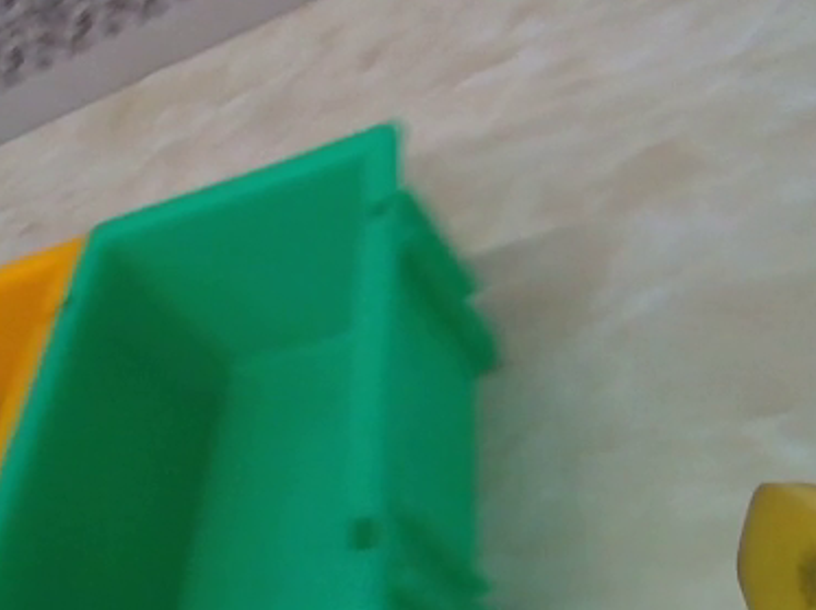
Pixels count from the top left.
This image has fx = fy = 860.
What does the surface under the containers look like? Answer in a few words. Pale beige with a mottled pattern
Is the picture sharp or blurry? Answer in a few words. Somewhat blurry
Q: lateral offset of the green bin near column 274, row 501 from the end effector's fingertips. The arm's lateral step to align the jaws with the green bin near column 274, row 501 is 1.4 cm to the left.
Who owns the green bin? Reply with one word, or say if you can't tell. Unknown
Along the gripper's forward direction, how far do the fingertips have left to the green bin near column 274, row 501? The axial distance from the jaws to the green bin near column 274, row 501 is 14.1 cm.
